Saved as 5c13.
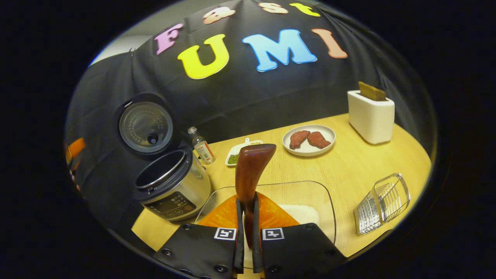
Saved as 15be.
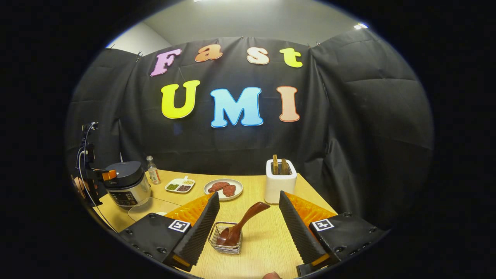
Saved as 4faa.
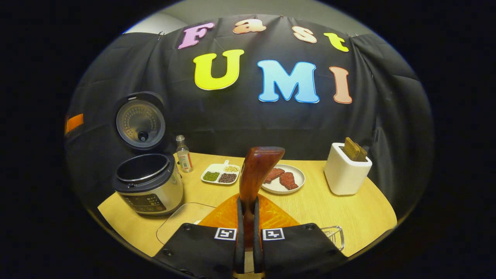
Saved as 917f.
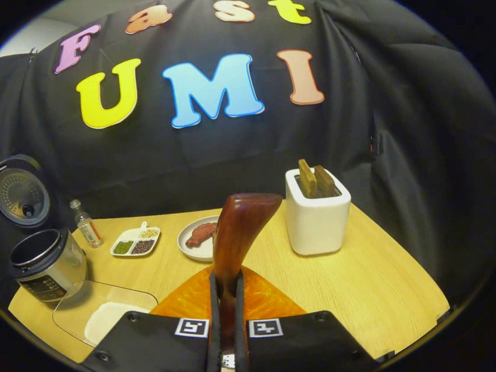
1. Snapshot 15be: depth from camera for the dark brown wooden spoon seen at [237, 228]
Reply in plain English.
Roughly 8.4 inches from the viewpoint.
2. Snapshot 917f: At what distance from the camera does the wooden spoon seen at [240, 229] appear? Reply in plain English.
Somewhere near 3.7 inches.
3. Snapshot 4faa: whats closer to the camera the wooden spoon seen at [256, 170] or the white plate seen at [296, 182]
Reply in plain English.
Going with the wooden spoon.
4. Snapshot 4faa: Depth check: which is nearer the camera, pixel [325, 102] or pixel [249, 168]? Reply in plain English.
Pixel [249, 168] sits closer.
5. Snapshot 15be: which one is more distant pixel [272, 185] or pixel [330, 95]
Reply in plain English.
The more distant is pixel [330, 95].
